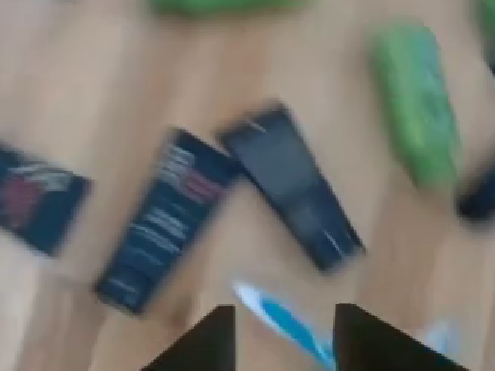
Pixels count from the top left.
Suppose the dark navy packet at (264, 143) was accidentally set down in the green bottle at (421, 124)'s spot. To return it, should it go left or right in this view?
Answer: left
Suppose the image is rotated so its right edge becomes the top edge. Would the dark navy packet at (264, 143) be above or below the green bottle at (421, 124)?
Answer: below
